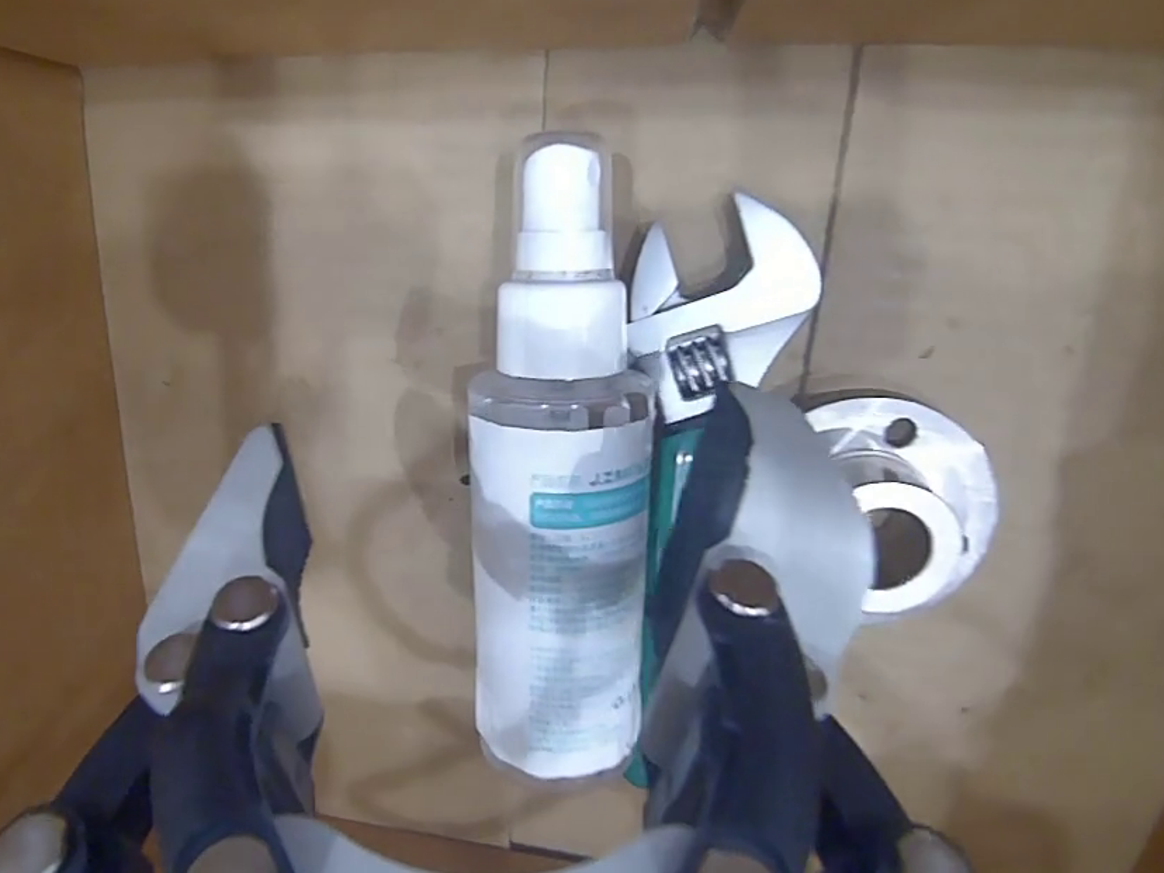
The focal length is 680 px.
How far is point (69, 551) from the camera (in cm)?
18.0
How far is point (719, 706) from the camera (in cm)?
7.5
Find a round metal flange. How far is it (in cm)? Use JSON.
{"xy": [921, 477], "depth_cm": 13.9}
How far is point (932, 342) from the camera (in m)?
0.144
